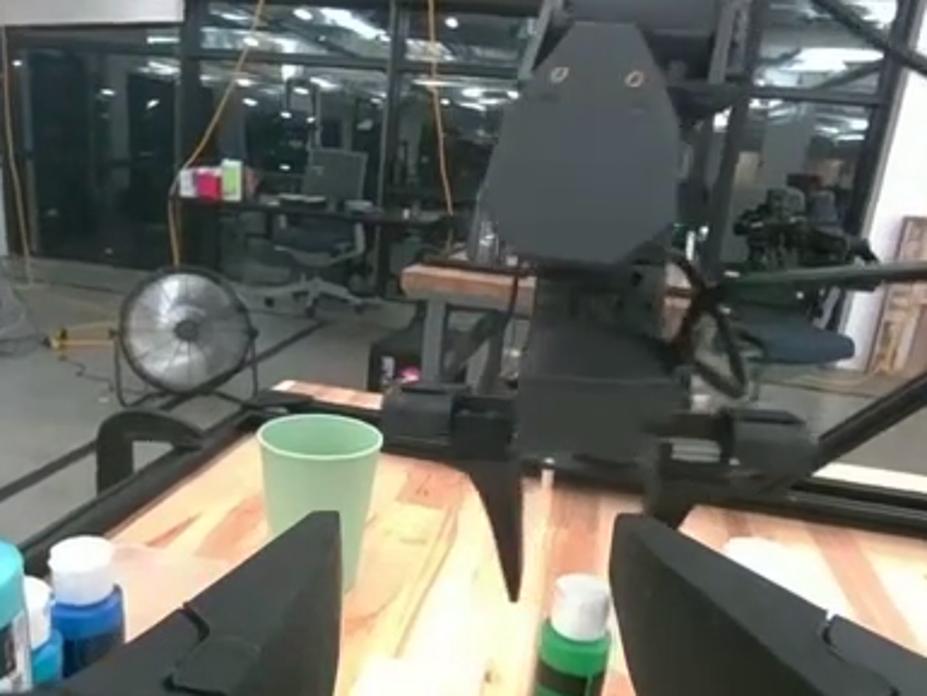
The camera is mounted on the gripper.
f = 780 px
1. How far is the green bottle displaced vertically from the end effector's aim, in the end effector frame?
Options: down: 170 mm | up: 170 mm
down: 170 mm
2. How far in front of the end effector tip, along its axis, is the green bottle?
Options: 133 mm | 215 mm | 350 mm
215 mm
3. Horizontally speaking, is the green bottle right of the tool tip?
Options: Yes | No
Yes
